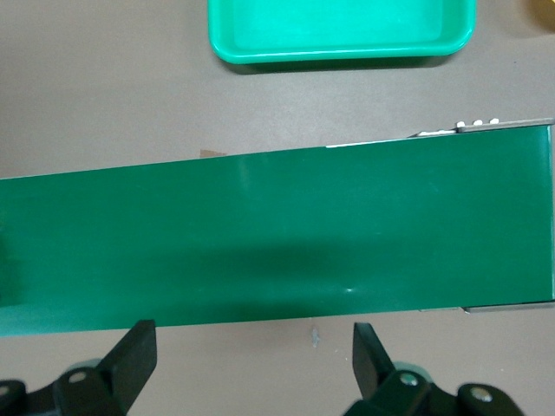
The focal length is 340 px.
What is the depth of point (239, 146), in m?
0.360
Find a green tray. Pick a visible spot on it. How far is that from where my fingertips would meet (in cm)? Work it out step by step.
Where the fingertips would meet: pixel (257, 331), depth ≈ 16.4 cm
Green tray: pixel (338, 35), depth ≈ 34.2 cm
Ahead = object depth − fingertip depth = 34.2 − 16.4 = 17.8 cm
Right of the fingertips ≈ 7.1 cm
Down from the fingertips ≈ -23.8 cm
Distance = √(ahead² + right² + down²) = √(17.8² + 7.1² + (-23.8)²) = 30.6 cm
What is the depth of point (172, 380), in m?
0.389
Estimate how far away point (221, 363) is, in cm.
38.3
